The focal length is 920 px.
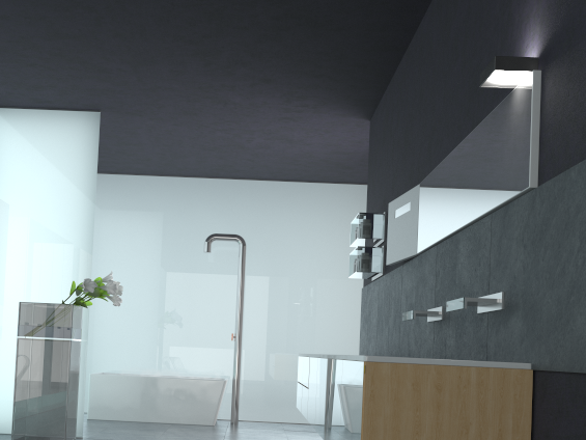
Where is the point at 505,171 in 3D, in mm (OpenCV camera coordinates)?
(1034, -229, 4634)

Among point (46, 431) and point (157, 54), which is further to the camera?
point (46, 431)

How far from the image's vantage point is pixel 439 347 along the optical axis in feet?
19.8

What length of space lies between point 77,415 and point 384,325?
387 centimetres

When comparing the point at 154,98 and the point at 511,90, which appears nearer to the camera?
the point at 511,90

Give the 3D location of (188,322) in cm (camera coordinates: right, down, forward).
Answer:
(-163, 159, 1419)

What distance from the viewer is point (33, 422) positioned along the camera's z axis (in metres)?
9.38

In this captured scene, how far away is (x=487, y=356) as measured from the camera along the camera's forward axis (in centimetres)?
479

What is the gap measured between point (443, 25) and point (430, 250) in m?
1.58

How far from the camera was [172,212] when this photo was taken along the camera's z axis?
14.4 metres

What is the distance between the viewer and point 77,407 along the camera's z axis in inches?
392

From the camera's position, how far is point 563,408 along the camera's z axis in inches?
144

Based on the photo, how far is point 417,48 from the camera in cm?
777

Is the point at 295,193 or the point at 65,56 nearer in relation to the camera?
the point at 65,56

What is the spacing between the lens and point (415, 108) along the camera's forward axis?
769 cm

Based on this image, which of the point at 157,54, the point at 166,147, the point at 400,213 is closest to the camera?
the point at 400,213

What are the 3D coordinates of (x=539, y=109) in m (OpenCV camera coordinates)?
(1.10, -0.49, 4.27)

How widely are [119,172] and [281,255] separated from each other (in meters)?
2.86

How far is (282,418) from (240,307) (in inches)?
77.1

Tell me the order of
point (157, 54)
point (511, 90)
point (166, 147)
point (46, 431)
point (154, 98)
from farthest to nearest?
point (166, 147), point (154, 98), point (46, 431), point (157, 54), point (511, 90)

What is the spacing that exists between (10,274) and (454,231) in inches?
249

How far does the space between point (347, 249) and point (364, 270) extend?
18.1ft

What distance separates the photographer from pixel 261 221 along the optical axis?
14469 millimetres
